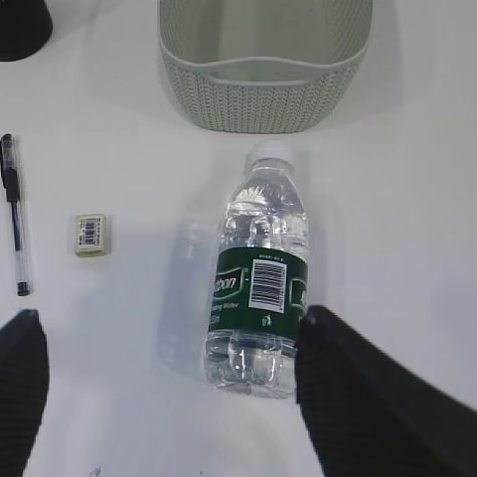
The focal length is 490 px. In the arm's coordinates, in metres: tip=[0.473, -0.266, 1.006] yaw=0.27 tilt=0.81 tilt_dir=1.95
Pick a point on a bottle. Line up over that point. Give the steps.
Bottle: pixel (257, 308)
Where the gripper would land: (201, 381)
Gap right in the picture ≈ 0.036 m
Gap up in the picture ≈ 0.037 m
Picture right, in the arm's axes = (cos(yaw), sin(yaw)) = (cos(0.27), sin(0.27)) = (0.964, 0.267)
Picture up, in the arm's axes = (-sin(yaw), cos(yaw)) = (-0.267, 0.964)
Move = gap right × picture right + gap up × picture up = 0.036 × (0.964, 0.267) + 0.037 × (-0.267, 0.964) = (0.025, 0.045) m
Target = tip + move = (0.473, -0.266) + (0.025, 0.045) = (0.498, -0.221) m
Length of the move = √(0.025² + 0.045²) = 0.051 m
Already lined up (within 0.02 m)? 0.051 ≥ 0.02, so no
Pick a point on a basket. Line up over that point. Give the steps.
Basket: pixel (264, 67)
Where the gripper would land: (201, 381)
Gap right in the picture ≈ 0.051 m
Gap up in the picture ≈ 0.191 m
Picture right, in the arm's axes = (cos(yaw), sin(yaw)) = (cos(0.27), sin(0.27)) = (0.964, 0.267)
Picture up, in the arm's axes = (-sin(yaw), cos(yaw)) = (-0.267, 0.964)
Move = gap right × picture right + gap up × picture up = 0.051 × (0.964, 0.267) + 0.191 × (-0.267, 0.964) = (-0.002, 0.198) m
Target = tip + move = (0.473, -0.266) + (-0.002, 0.198) = (0.471, -0.068) m
Length of the move = √((-0.002)² + 0.198²) = 0.198 m
Already lined up (within 0.02 m)? 0.198 ≥ 0.02, so no
